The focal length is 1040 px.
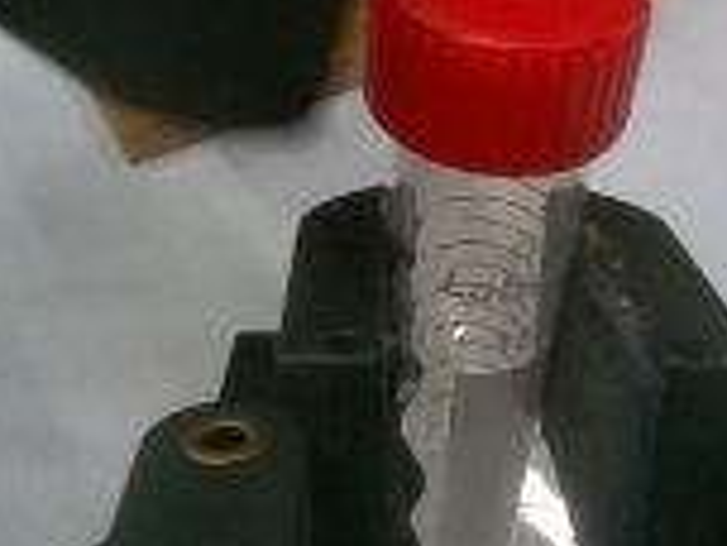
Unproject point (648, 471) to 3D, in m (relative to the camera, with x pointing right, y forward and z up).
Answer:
(0.020, 0.073, -0.014)

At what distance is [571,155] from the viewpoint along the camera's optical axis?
64 millimetres

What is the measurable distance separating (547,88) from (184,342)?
0.252 meters

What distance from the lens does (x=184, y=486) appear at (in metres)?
0.065

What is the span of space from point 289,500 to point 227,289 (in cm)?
25.4

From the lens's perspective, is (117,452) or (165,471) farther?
(117,452)

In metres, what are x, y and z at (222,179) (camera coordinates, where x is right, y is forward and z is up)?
(-0.047, 0.350, 0.032)

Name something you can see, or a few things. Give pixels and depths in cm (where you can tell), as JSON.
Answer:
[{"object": "red cap", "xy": [504, 50], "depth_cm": 5.8}, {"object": "clear tube", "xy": [475, 299]}]

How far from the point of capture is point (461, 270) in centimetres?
7.3

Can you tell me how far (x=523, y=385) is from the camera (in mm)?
84

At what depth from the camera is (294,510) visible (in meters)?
0.063

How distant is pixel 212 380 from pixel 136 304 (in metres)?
0.039

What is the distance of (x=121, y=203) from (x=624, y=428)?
28.7cm

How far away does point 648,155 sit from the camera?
34.9 centimetres

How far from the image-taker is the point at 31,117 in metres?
0.378

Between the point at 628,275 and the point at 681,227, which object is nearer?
the point at 628,275

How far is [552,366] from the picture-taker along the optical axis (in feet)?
0.289
